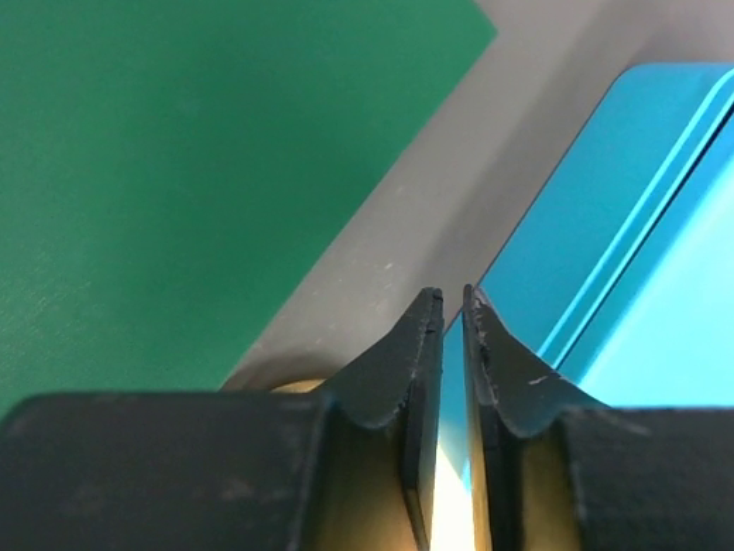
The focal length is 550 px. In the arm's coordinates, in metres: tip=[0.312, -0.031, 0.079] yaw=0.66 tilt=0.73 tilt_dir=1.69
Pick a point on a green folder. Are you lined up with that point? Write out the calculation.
Green folder: pixel (219, 60)
Going straight down, the gripper lands at: (380, 240)
Error right in the image ≈ -0.051 m
Error up in the image ≈ 0.063 m
Image right, in the arm's axes = (cos(yaw), sin(yaw)) = (cos(0.66), sin(0.66)) = (0.790, 0.613)
Image up, in the arm's axes = (-sin(yaw), cos(yaw)) = (-0.613, 0.790)
Move = error right * image right + error up * image up = -0.051 * (0.790, 0.613) + 0.063 * (-0.613, 0.790) = (-0.079, 0.019) m
Goal = tip + move = (0.312, -0.031) + (-0.079, 0.019) = (0.233, -0.012) m
Distance to move = sqrt((-0.079)^2 + 0.019^2) = 0.081 m
Lined up (within 0.02 m)? 0.081 >= 0.02, so no
